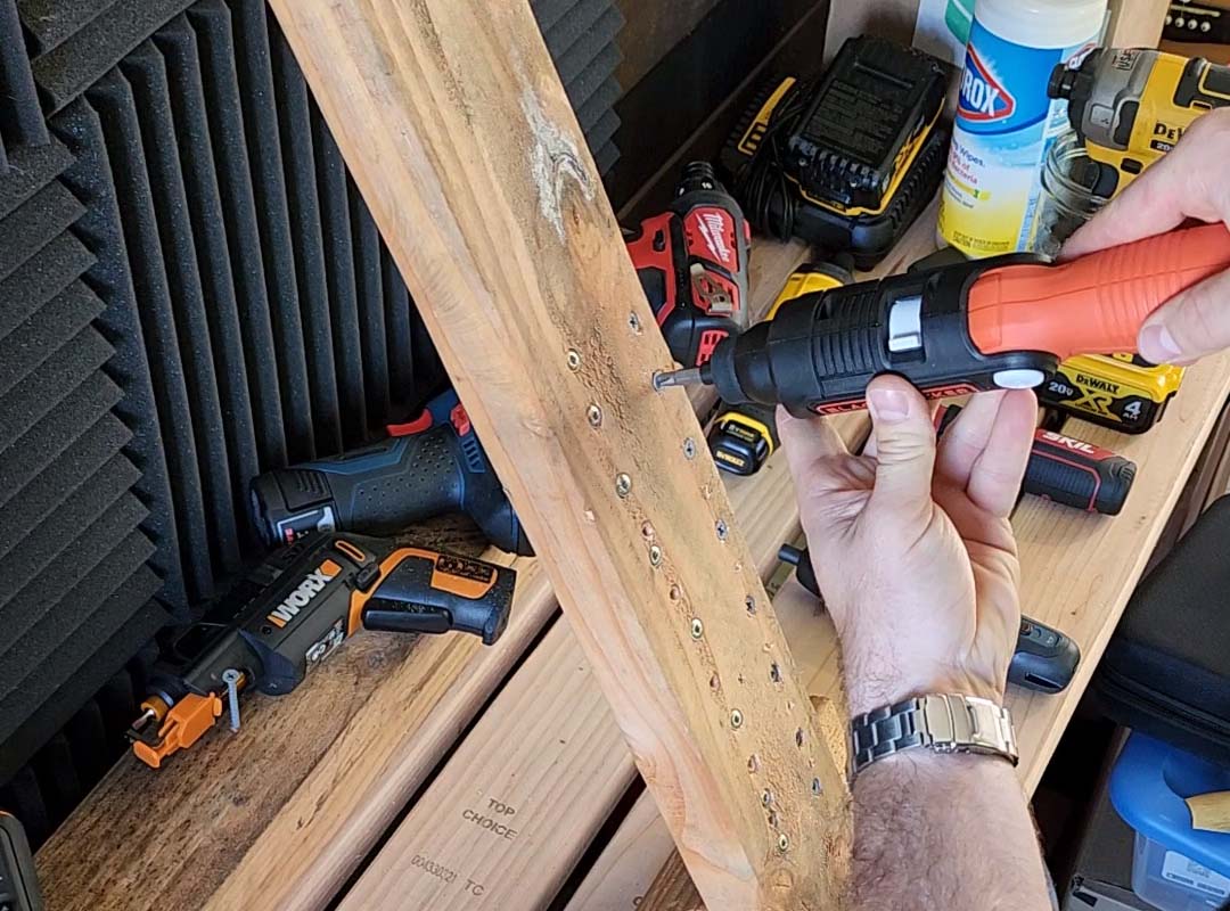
* **farther from lens, the orange and black cordless screwdriver near (309, 624) or the black battery charger near (843, 152):** the black battery charger
* **camera-to-red milwaukee power tool near (695, 267) distance:** 1.3 metres
* **the orange and black cordless screwdriver near (309, 624) length:** 0.2 metres
